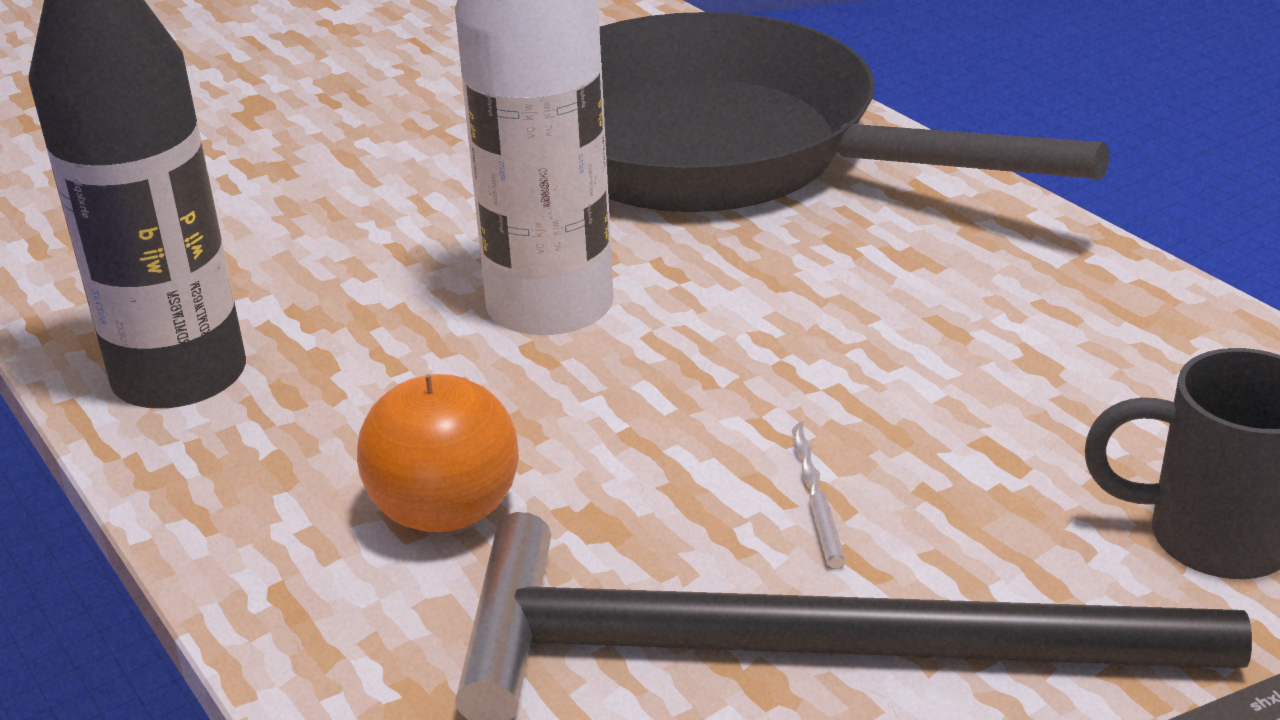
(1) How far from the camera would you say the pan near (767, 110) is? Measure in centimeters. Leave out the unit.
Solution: 117.2
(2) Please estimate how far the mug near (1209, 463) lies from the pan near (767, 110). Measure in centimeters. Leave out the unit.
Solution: 51.3
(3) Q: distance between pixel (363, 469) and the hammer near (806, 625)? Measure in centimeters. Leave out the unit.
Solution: 22.4
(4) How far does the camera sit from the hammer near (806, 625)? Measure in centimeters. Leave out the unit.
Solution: 72.2
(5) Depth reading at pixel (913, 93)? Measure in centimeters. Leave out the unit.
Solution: 330.9
